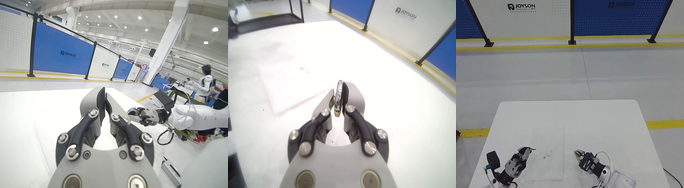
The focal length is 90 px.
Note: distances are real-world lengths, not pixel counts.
distance the spot at pixel x=393, y=156 and the spot at pixel x=257, y=125
Roughly is fine. -> around 29 cm
Find the distance between the padlock @ x=339, y=96 and the spot at pixel x=342, y=43. Roughly is fine. -> around 37 cm
What's the front-to-back distance from the spot at pixel x=393, y=156 to the spot at pixel x=422, y=101, relative to the camera? Roughly is fine. -> around 10 cm
